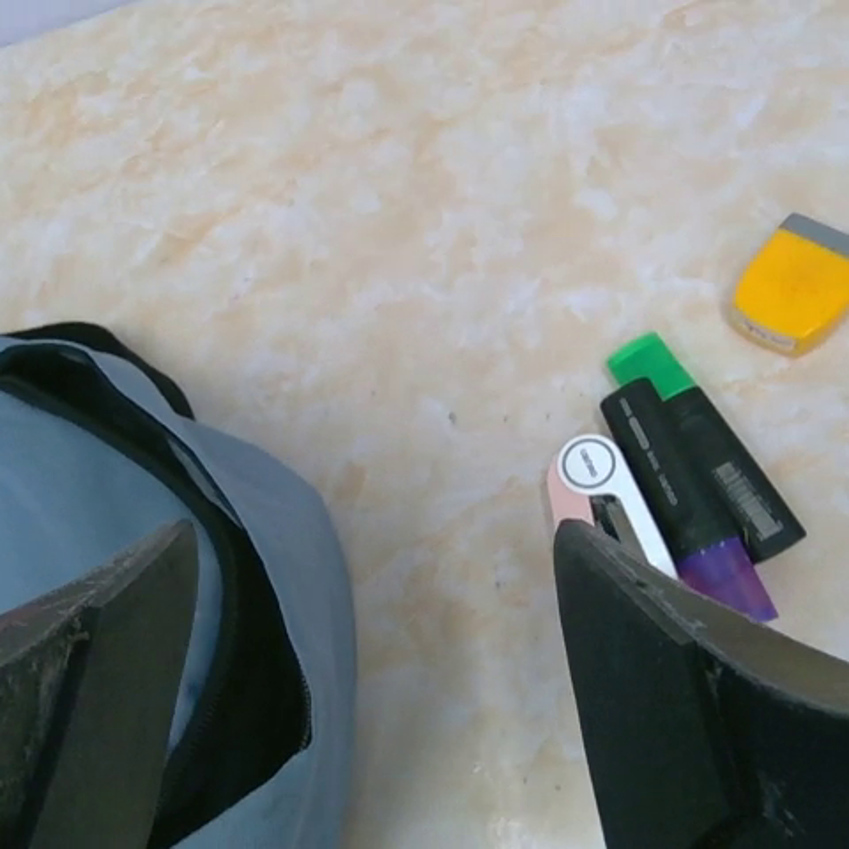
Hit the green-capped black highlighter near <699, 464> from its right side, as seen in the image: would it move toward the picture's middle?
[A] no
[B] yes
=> B
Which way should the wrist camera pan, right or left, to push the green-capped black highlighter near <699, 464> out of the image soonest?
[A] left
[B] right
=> A
